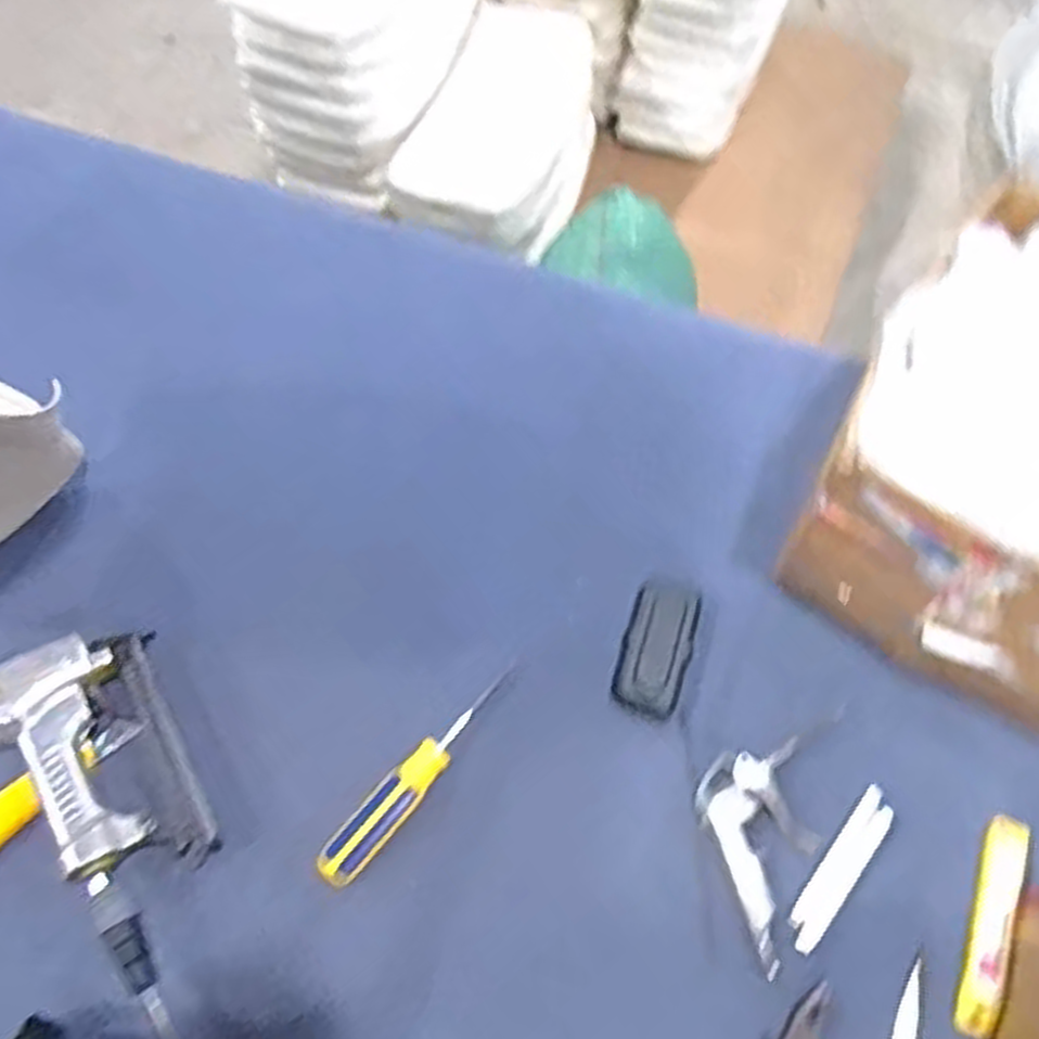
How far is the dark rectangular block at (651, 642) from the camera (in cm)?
68.4
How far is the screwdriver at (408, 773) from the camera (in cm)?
64.5
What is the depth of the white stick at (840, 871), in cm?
61.3
